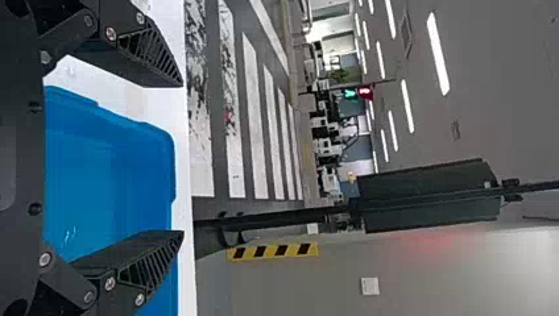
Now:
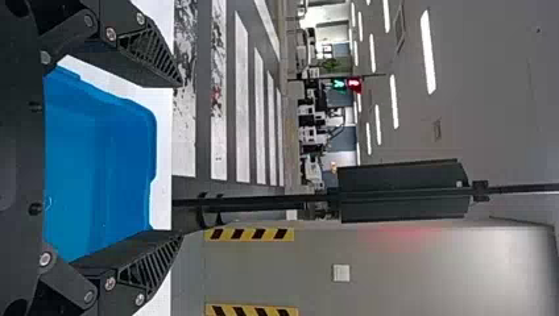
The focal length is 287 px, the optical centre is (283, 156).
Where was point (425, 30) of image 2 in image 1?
[432, 33]
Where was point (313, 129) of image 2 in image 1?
[327, 141]
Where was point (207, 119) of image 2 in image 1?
[222, 138]
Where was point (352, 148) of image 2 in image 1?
[369, 156]
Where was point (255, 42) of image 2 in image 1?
[263, 60]
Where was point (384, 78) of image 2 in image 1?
[395, 83]
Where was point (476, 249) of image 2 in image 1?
[513, 253]
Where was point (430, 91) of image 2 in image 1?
[444, 92]
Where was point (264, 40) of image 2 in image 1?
[272, 56]
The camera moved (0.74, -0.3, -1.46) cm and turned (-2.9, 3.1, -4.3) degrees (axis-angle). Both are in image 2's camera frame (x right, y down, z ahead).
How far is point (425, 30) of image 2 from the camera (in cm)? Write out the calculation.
Match in image 1: (432, 33)
Lens distortion: small
With the camera's turn undone = (432, 33) rotated by (2.9, -3.1, 4.3) degrees = (425, 30)
Shift in x = 425 - 425 = 0 px, too small to triangulate
Depth ≈ 418.5 cm
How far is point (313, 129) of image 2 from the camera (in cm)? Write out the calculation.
Match in image 1: (327, 141)
Lens distortion: small
With the camera's turn undone = (327, 141) rotated by (2.9, -3.1, 4.3) degrees = (313, 129)
Shift in x = 313 - 313 = 0 px, too small to triangulate
Depth ≈ 757.9 cm
